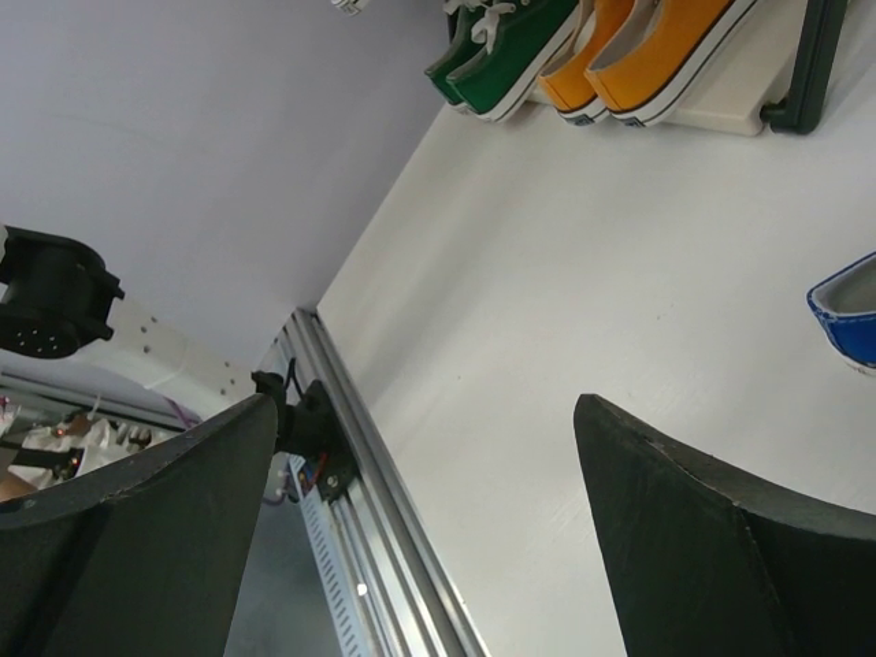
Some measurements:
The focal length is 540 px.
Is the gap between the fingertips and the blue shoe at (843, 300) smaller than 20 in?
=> yes
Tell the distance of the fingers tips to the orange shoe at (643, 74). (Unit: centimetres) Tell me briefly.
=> The orange shoe at (643, 74) is located 40.4 cm from the end effector's fingertips.
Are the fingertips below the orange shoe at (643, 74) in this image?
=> Yes.
